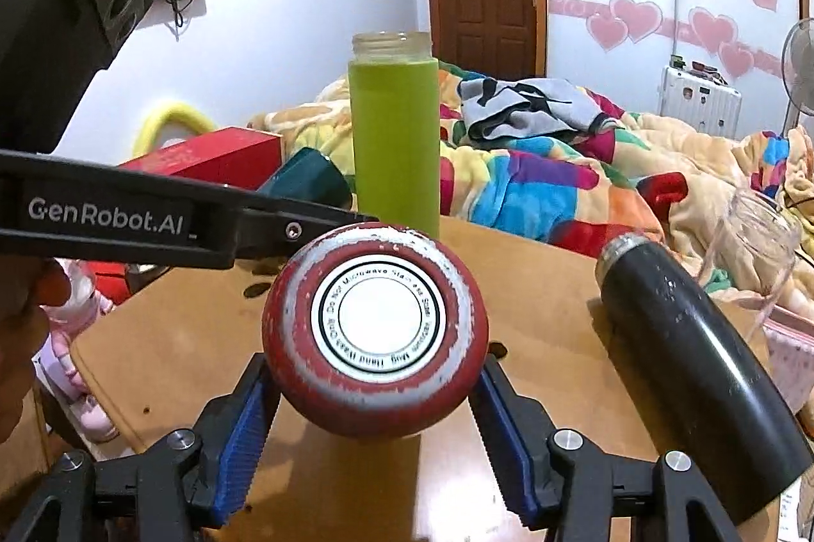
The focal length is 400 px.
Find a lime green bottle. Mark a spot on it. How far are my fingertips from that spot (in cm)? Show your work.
Where the fingertips would meet: at (372, 374), depth ≈ 12.9 cm
Lime green bottle: at (394, 69), depth ≈ 22.4 cm
Forward = object depth − fingertip depth = 22.4 − 12.9 = 9.5 cm
Right of the fingertips ≈ 1.5 cm
Down from the fingertips ≈ -15.8 cm
Total distance = √(forward² + right² + down²) = √(9.5² + 1.5² + (-15.8)²) = 18.5 cm
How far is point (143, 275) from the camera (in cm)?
44.7
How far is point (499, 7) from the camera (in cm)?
223.7
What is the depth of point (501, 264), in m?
0.324
